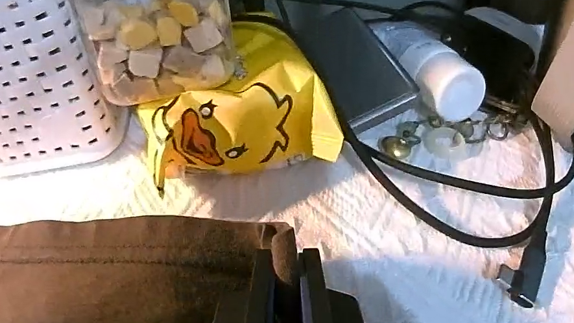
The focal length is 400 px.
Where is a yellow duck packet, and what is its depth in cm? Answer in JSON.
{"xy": [266, 119], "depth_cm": 16.4}
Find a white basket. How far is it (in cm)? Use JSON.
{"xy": [3, 48], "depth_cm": 14.4}
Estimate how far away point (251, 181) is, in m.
0.181
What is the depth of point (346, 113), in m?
0.186
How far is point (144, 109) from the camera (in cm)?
17.3
